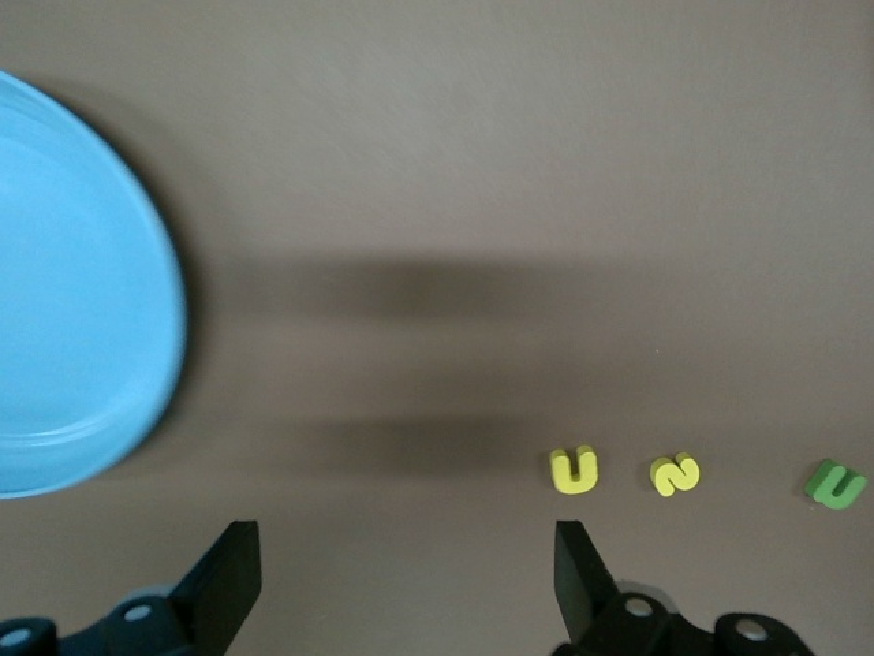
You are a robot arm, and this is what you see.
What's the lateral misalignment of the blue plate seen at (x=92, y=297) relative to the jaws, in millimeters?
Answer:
156 millimeters left
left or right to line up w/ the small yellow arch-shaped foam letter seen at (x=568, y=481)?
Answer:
right
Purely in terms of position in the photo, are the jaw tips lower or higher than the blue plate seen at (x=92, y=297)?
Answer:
lower
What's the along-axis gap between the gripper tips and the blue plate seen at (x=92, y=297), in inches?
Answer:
about 3.6 inches
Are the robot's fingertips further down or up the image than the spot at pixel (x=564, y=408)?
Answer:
down
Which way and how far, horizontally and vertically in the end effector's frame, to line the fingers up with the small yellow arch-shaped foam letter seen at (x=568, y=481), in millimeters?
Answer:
79 millimeters right; 28 millimeters down
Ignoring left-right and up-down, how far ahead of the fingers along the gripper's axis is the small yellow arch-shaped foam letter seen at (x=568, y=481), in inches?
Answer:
about 4.6 inches
